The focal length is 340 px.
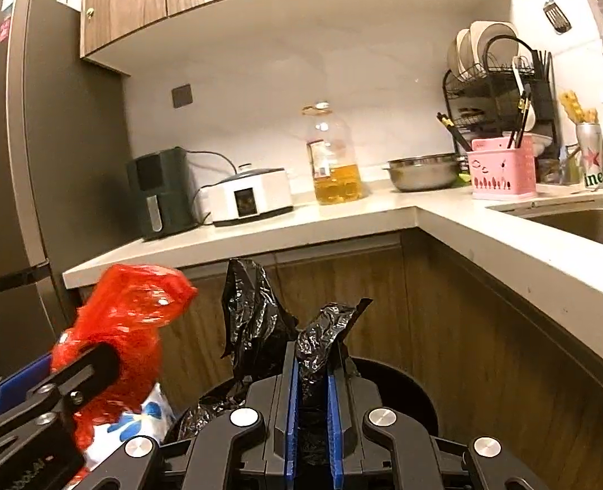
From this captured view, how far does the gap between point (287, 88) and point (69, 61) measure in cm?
84.8

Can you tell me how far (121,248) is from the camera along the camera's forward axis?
107.6 centimetres

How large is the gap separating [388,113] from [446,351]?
923mm

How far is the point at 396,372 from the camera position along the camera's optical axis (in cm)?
28.5

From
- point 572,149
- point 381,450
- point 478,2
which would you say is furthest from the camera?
point 478,2

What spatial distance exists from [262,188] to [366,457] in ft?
3.190

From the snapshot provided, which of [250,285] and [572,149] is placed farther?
[572,149]

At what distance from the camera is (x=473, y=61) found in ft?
2.835

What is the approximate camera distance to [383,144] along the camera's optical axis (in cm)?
124.7

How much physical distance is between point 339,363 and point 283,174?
0.996 m

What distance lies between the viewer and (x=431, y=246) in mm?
734

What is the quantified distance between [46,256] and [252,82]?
96.8cm

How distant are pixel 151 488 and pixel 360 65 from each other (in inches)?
54.79

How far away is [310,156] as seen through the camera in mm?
1084

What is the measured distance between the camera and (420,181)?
1.035 m

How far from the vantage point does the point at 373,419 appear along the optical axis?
7.4cm

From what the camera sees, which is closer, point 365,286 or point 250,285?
point 250,285

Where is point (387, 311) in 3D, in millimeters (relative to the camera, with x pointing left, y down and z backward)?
(-208, 160, -796)

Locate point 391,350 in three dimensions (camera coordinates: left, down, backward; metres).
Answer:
(-0.229, 0.267, -0.815)

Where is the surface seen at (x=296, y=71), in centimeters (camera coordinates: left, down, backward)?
(2.2, -68.3, -121.4)

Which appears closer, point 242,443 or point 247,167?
point 242,443

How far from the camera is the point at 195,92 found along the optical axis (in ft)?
4.111

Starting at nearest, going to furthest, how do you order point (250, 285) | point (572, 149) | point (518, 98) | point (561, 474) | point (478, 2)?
point (250, 285) → point (561, 474) → point (572, 149) → point (518, 98) → point (478, 2)
